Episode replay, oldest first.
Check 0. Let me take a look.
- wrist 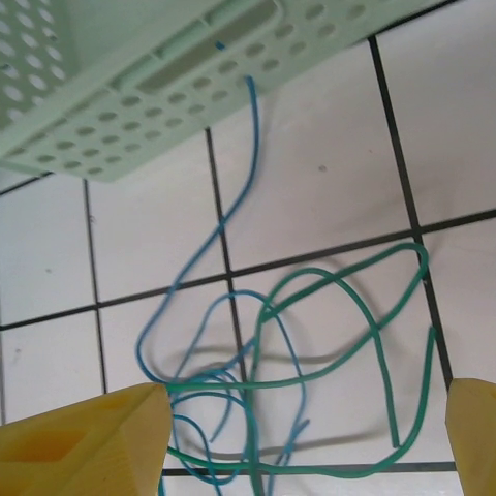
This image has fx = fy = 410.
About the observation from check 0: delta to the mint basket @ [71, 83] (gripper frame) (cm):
9.1 left / 6.1 up / 10.2 forward
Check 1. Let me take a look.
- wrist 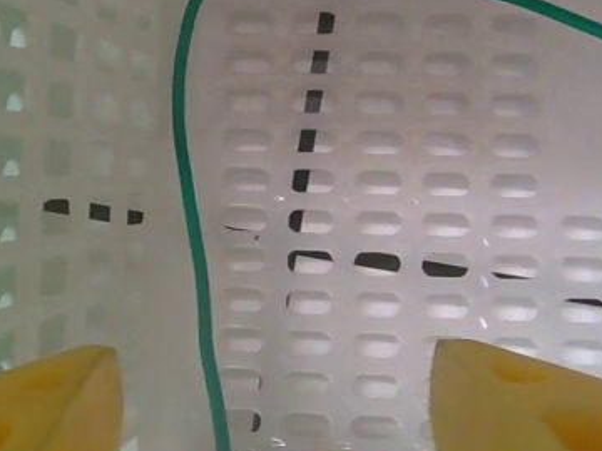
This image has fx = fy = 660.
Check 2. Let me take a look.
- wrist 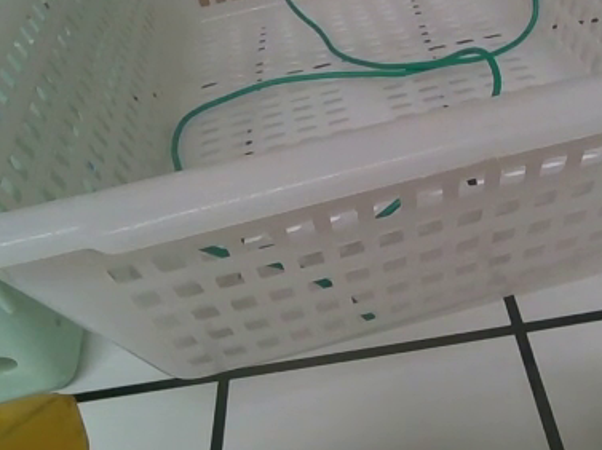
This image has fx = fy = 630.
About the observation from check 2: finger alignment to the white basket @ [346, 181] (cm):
0.8 left / 2.1 up
